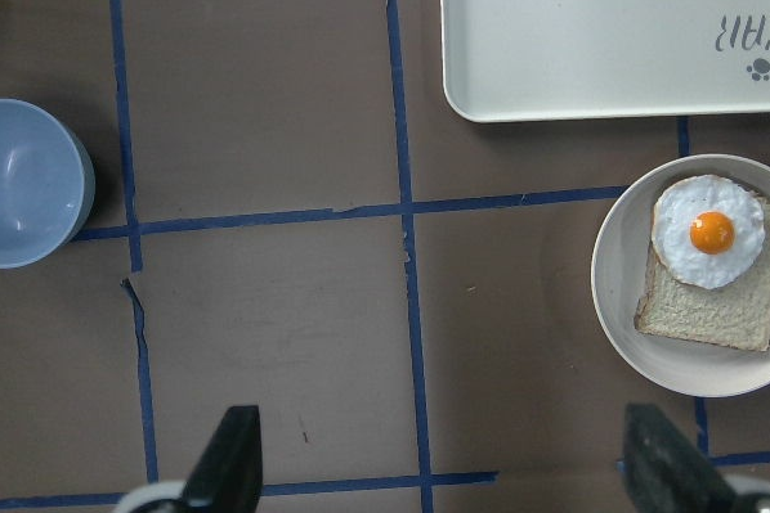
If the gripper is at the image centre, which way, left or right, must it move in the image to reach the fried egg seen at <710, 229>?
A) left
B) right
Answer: B)
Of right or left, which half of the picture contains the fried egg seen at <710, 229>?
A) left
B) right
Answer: B)
